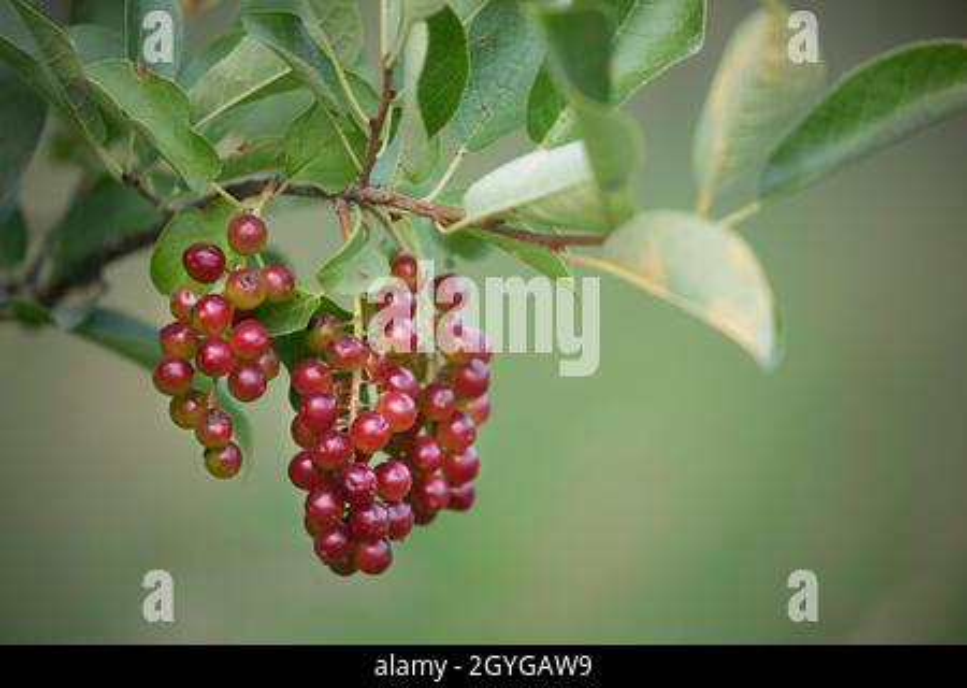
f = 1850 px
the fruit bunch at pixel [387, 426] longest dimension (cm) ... 7.9
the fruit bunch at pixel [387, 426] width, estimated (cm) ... 4.6
